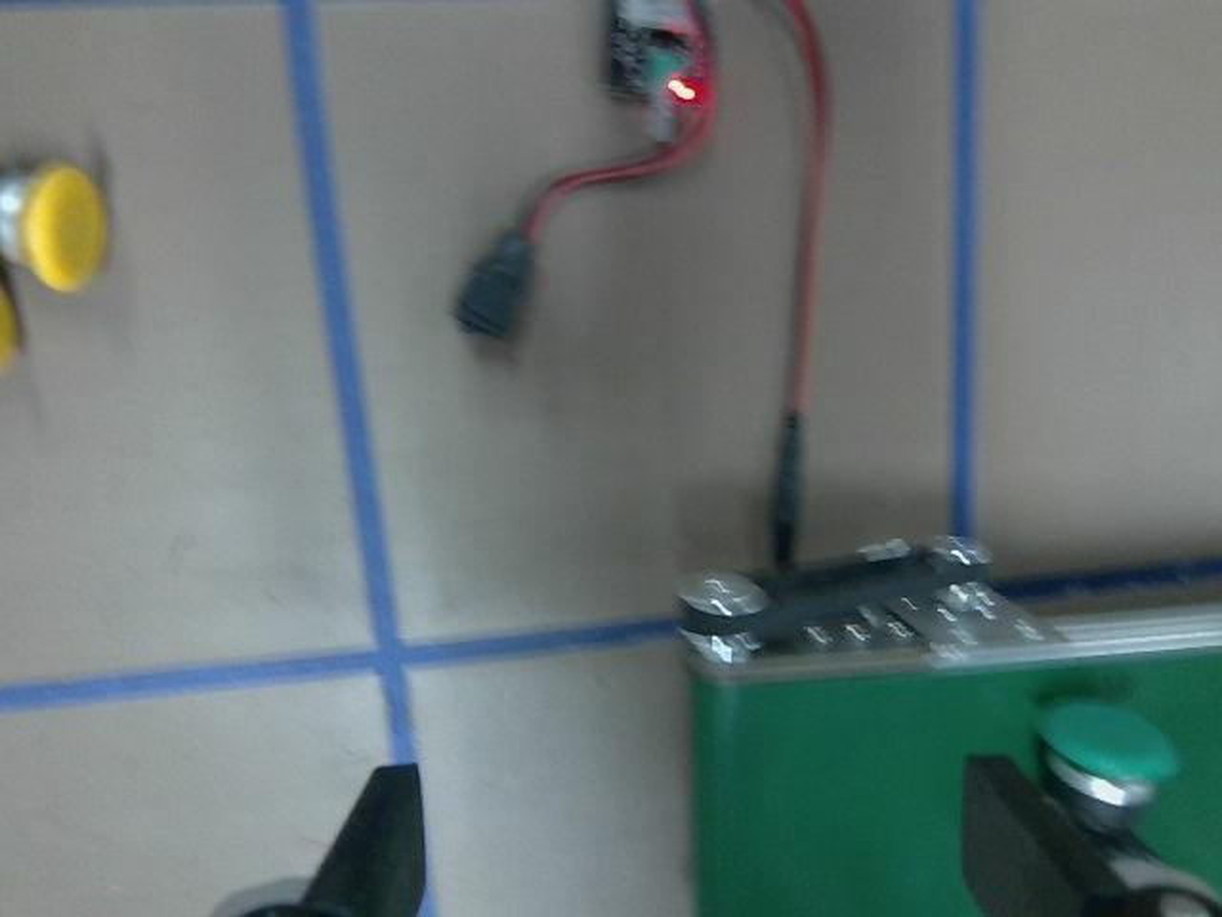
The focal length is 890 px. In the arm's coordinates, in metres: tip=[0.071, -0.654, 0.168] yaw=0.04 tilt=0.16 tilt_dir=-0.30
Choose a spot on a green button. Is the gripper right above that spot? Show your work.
Green button: at (1104, 740)
Going straight down, the gripper lands at: (583, 541)
Error right in the picture ≈ 0.169 m
Error up in the picture ≈ -0.063 m
Picture right, in the arm's axes = (cos(yaw), sin(yaw)) = (cos(0.04), sin(0.04)) = (0.999, 0.040)
Picture up, in the arm's axes = (-sin(yaw), cos(yaw)) = (-0.040, 0.999)
Move = error right × picture right + error up × picture up = 0.169 × (0.999, 0.040) + (-0.063) × (-0.040, 0.999) = (0.171, -0.056) m
New position = tip + move = (0.071, -0.654) + (0.171, -0.056) = (0.242, -0.710) m
Length of the move = √(0.171² + (-0.056)²) = 0.180 m
Lined up (within 0.02 m)? 0.180 ≥ 0.02, so no
